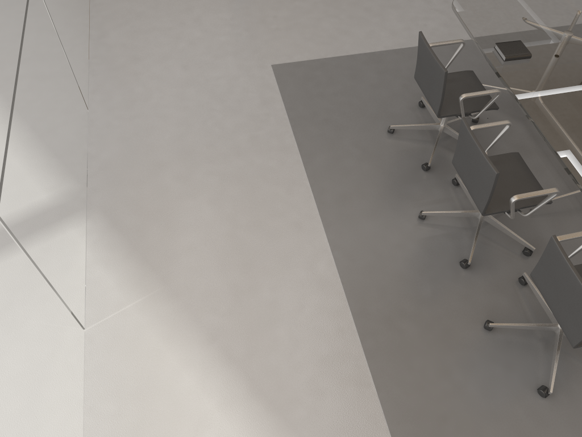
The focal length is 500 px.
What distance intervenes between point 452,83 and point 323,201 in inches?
48.5

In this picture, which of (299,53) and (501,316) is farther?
(299,53)

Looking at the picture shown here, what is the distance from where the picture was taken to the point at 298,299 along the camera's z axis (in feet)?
9.86

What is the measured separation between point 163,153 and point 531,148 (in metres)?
2.73

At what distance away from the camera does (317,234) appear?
10.8ft

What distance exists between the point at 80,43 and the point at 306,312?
2.89 metres

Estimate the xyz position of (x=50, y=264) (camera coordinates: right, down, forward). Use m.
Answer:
(-1.18, 0.23, 2.49)

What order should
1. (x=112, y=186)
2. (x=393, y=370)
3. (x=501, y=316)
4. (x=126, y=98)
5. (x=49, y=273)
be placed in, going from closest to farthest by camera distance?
(x=49, y=273), (x=393, y=370), (x=501, y=316), (x=112, y=186), (x=126, y=98)

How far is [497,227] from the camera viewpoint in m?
3.24

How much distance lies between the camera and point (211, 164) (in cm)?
363

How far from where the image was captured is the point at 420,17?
15.7 feet

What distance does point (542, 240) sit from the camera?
3280 millimetres

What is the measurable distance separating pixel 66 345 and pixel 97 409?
1.28 feet

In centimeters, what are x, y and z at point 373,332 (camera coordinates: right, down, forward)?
(47, 65, 288)

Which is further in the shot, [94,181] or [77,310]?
[94,181]

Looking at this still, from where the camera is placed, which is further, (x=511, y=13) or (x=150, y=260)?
(x=511, y=13)

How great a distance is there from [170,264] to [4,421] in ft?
4.81

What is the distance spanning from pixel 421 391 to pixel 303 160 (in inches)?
69.7

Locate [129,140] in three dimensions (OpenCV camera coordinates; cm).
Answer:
(-120, -58, 376)

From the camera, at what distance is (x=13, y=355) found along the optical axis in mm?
1908

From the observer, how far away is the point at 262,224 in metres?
3.32

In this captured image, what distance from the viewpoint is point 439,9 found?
486 centimetres

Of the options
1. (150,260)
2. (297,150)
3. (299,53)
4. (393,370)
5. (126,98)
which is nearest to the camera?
(393,370)
